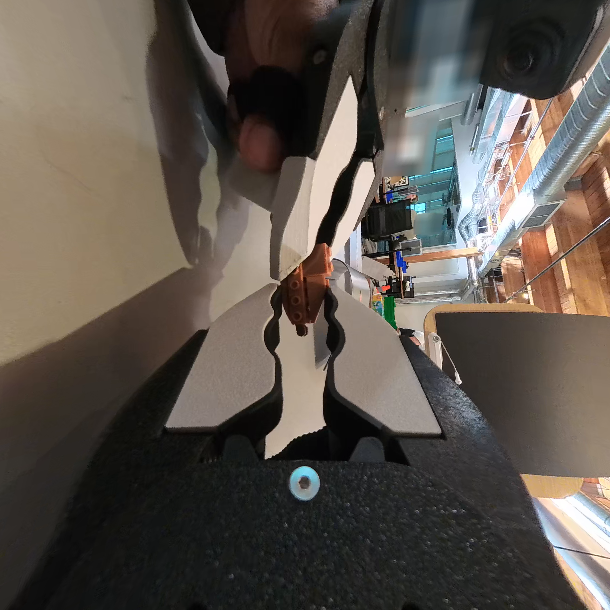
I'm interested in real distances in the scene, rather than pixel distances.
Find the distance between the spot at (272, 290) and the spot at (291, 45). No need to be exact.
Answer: About 12 cm.
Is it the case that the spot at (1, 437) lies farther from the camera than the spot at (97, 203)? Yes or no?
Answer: No.
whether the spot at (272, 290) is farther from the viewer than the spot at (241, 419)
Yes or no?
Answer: Yes.
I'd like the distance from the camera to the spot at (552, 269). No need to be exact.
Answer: About 428 cm.
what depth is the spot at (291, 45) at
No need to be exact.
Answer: About 12 cm.
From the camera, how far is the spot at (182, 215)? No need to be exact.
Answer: About 15 cm.
